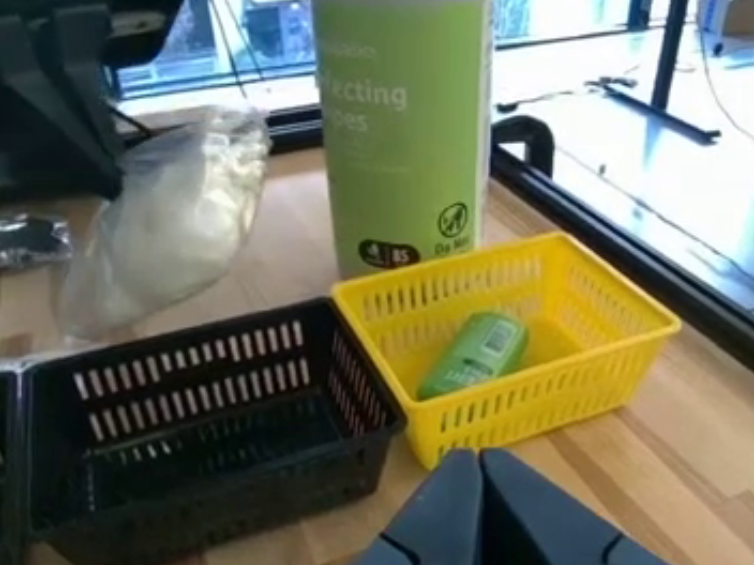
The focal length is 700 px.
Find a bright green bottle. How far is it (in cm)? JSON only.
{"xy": [403, 18], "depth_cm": 35.8}
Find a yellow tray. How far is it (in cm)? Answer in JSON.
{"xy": [538, 279], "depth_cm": 43.0}
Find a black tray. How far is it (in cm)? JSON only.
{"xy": [215, 426], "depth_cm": 37.0}
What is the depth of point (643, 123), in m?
3.242
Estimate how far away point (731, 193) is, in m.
2.631
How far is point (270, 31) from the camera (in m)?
3.356
